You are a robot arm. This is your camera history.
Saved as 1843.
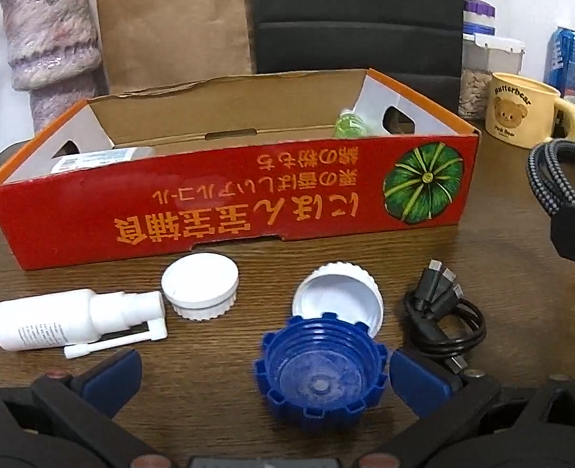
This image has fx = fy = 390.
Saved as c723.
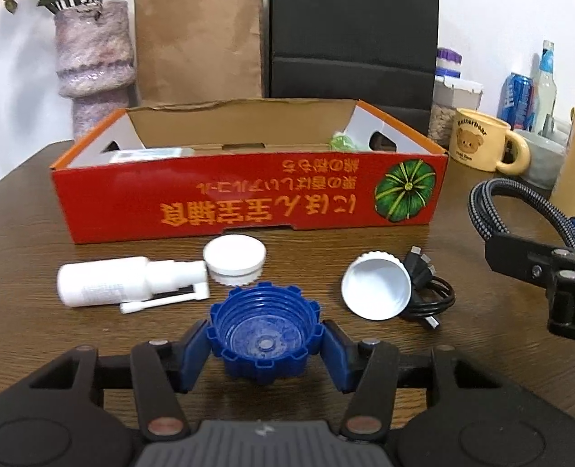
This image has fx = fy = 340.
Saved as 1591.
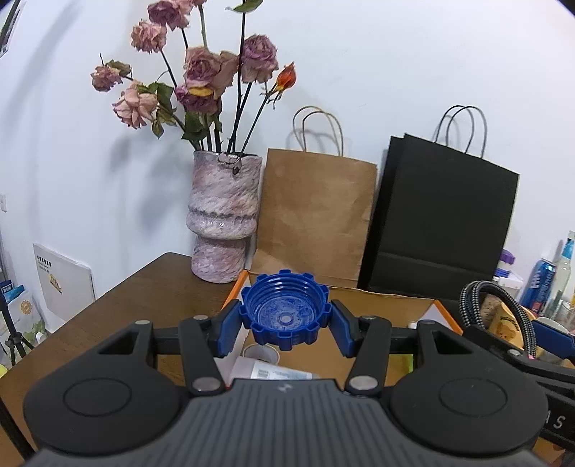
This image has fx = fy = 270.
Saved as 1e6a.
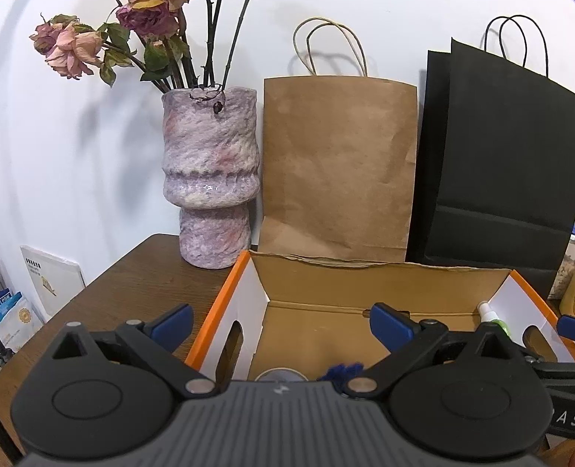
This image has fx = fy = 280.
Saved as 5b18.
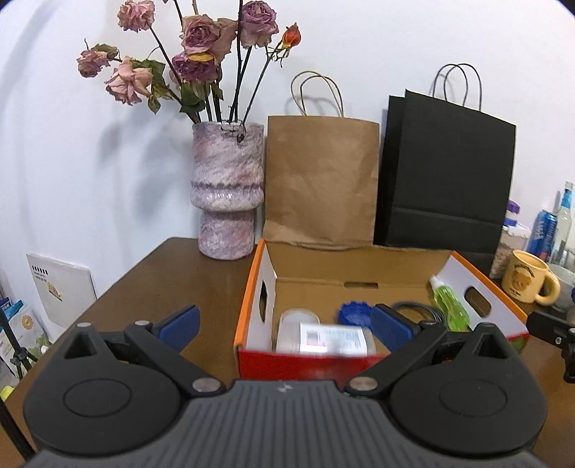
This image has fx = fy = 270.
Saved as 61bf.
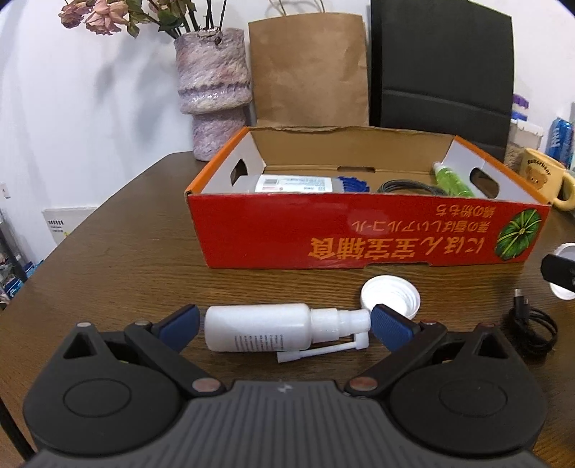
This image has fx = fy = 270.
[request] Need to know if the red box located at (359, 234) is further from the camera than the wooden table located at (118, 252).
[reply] No.
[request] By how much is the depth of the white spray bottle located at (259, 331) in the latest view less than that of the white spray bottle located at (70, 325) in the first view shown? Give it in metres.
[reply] 0.027m.
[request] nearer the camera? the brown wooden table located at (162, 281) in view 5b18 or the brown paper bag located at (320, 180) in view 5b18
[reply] The brown wooden table.
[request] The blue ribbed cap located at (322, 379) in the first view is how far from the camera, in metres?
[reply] 0.151m.
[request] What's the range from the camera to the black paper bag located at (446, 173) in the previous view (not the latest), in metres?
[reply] 0.387m.
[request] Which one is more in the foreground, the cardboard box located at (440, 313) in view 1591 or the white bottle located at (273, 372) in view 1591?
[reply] The white bottle.
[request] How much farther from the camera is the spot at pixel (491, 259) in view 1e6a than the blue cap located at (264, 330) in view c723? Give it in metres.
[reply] 0.133m.
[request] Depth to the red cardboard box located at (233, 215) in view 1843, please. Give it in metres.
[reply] 0.235m.
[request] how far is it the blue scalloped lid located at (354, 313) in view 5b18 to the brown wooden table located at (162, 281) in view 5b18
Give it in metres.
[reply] 0.293m.
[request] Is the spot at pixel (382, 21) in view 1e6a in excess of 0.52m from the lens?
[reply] No.
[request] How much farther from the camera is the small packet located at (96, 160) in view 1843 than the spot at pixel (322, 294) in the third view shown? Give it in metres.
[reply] 0.072m.
